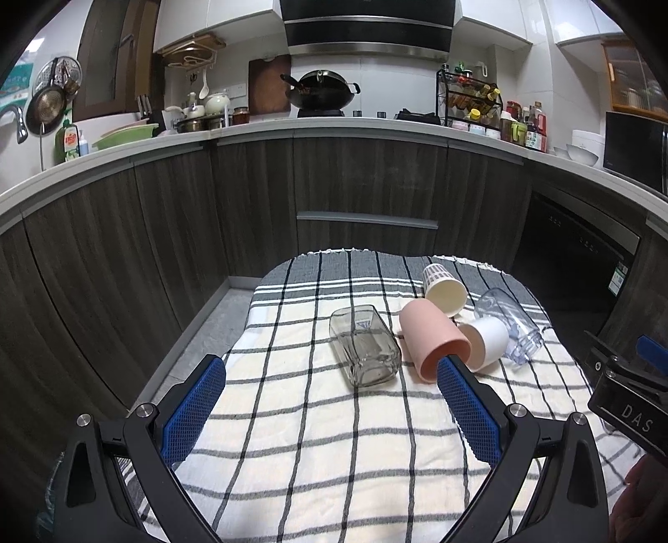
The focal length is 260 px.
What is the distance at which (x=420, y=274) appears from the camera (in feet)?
1.698

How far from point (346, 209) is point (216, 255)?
0.637 meters

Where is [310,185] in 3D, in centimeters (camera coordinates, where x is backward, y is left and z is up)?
(-96.3, 7.9, 39.0)

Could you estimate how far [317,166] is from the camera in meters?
0.918

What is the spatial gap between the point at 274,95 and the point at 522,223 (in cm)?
147.2

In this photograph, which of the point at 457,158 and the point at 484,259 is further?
the point at 484,259

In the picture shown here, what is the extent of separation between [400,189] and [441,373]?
941 mm

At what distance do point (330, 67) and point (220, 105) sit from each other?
26.53 inches

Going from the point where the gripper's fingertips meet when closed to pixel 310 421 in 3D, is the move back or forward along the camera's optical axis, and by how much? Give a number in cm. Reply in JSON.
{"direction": "forward", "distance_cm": 12.0}

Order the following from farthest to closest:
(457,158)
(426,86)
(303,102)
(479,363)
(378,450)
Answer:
(426,86)
(303,102)
(457,158)
(479,363)
(378,450)

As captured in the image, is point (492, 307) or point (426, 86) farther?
point (426, 86)

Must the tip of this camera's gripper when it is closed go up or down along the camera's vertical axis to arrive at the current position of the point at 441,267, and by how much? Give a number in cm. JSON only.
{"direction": "up", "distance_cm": 6.4}

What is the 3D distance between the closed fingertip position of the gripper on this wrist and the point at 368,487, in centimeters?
17.0

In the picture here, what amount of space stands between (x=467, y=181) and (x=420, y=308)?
2.613 feet

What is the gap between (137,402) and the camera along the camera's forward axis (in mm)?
602

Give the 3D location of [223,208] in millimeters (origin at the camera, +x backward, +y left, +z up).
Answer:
(-1062, 484, 341)

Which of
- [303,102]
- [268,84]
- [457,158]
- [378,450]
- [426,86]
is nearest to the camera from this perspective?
[378,450]

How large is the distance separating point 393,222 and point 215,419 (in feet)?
3.078

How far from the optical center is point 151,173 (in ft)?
2.037

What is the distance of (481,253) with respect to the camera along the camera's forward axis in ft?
3.268

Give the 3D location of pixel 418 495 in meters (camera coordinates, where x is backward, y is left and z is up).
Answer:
(-0.170, -0.084, -0.201)

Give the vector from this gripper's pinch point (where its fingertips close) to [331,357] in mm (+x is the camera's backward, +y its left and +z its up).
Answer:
(-204, -2, -64)

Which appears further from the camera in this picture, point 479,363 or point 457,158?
point 457,158

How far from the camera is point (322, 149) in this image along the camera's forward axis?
0.878m

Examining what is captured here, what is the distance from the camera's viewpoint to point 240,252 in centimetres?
117.8

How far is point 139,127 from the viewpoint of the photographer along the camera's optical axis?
70.3 cm

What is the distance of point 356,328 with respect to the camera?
0.304 metres
